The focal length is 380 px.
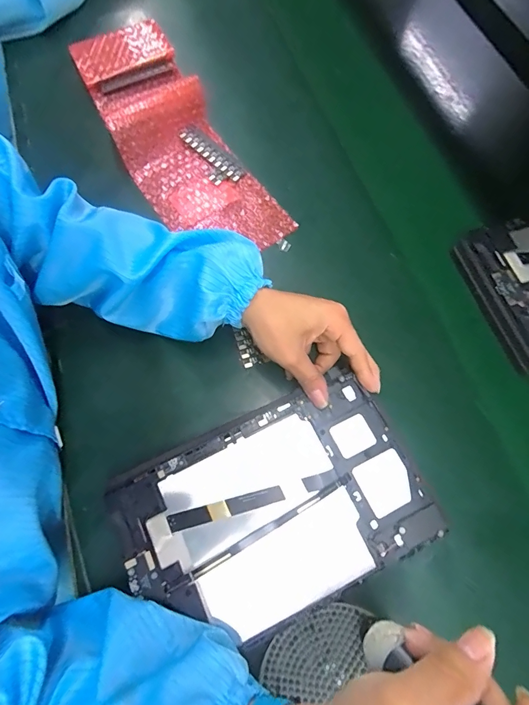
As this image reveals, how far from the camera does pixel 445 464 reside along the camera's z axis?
35.2cm

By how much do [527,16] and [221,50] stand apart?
459 millimetres

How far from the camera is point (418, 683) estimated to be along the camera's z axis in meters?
0.177

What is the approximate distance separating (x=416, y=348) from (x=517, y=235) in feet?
0.505

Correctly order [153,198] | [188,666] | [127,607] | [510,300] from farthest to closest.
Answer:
[153,198] → [510,300] → [127,607] → [188,666]

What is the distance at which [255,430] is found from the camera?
0.328 meters

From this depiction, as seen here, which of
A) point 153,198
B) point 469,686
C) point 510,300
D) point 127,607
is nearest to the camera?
point 469,686

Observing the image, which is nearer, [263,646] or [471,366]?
[263,646]

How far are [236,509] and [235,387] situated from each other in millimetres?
112

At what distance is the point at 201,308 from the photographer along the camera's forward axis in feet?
1.008

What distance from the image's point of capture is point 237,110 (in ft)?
2.088

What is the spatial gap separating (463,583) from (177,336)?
12.57 inches

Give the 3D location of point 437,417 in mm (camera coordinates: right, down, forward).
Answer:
(169, 63, 373)

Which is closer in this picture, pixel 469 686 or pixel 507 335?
pixel 469 686

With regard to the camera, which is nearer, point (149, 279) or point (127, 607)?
point (127, 607)

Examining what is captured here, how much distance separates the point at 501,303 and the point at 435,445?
0.154m

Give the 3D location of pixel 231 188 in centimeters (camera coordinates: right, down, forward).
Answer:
(-3.8, -18.9, 43.9)

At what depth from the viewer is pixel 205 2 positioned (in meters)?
0.614

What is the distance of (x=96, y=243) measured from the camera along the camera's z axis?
31.4 cm

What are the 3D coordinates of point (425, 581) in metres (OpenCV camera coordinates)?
(0.130, 0.184, 0.307)

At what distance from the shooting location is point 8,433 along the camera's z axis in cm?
25.5

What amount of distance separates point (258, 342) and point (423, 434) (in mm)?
188

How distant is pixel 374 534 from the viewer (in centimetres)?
29.9
